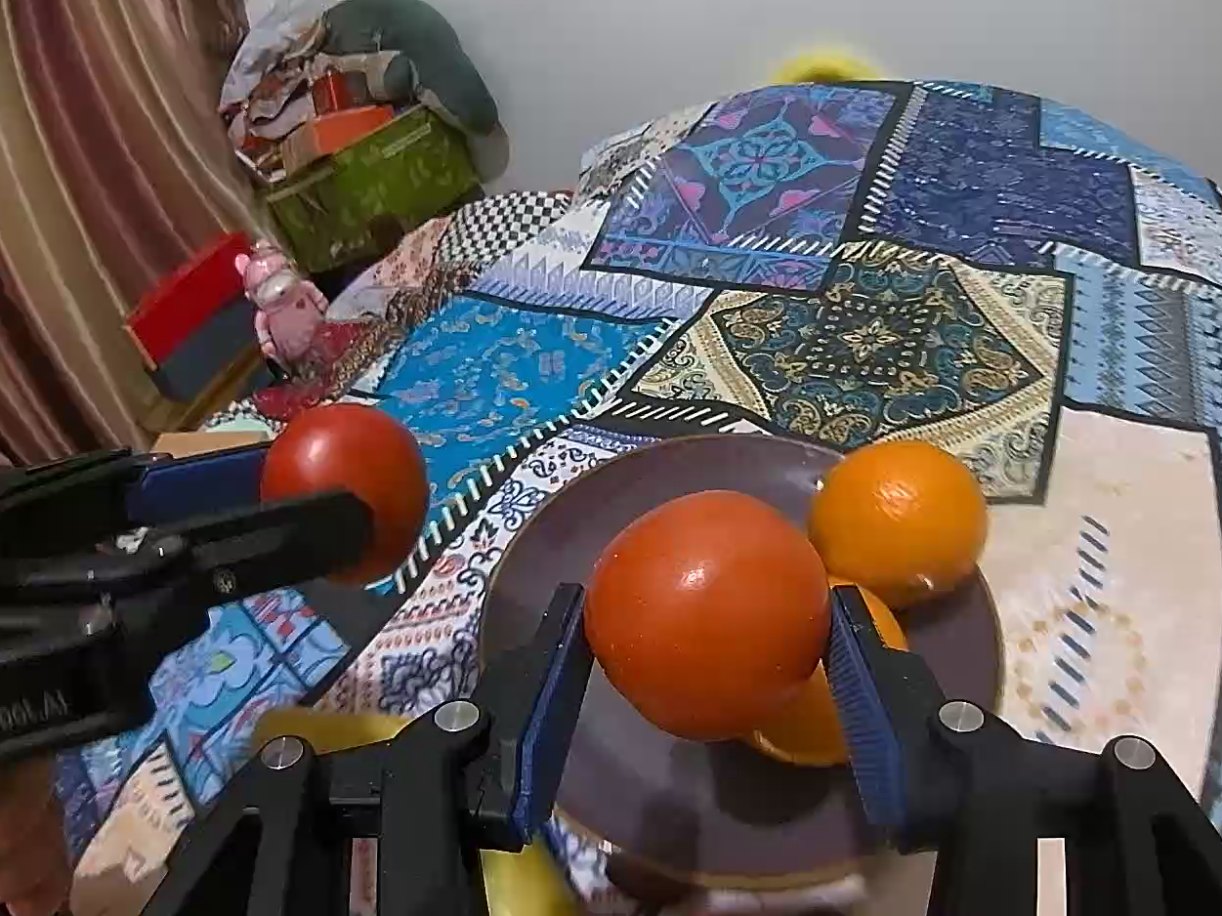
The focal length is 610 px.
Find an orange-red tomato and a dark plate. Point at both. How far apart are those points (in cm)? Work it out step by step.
Orange-red tomato: at (706, 603), depth ≈ 9.4 cm
Dark plate: at (706, 811), depth ≈ 16.9 cm
Gap in the image plane ≈ 8.9 cm
Depth gap = 16.9 - 9.4 = 7.5 cm
Total distance = √(gap in the image plane² + depth gap²) = √(8.9² + 7.5²) = 11.6 cm
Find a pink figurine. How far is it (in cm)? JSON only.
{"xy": [288, 304], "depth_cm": 77.3}
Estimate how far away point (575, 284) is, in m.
0.458
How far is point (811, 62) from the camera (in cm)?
107.3
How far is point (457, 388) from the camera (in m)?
0.369
